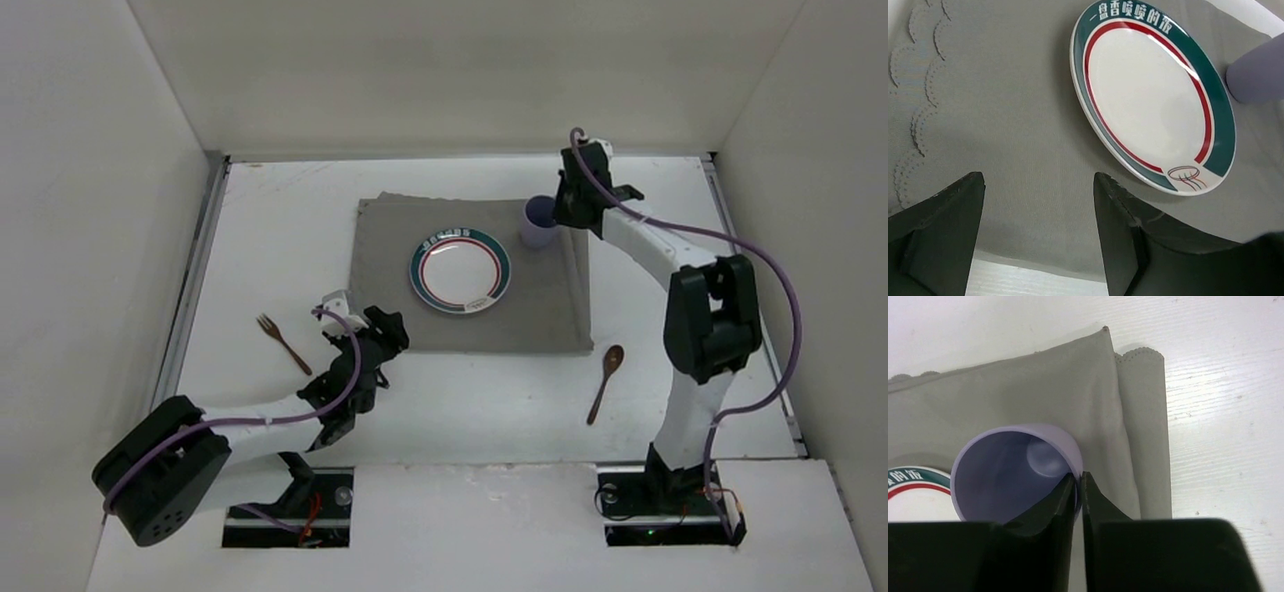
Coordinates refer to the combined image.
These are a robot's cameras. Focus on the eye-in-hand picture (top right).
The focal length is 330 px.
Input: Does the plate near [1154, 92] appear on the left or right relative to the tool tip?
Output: right
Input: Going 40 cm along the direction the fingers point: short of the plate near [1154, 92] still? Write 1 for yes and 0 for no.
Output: 0
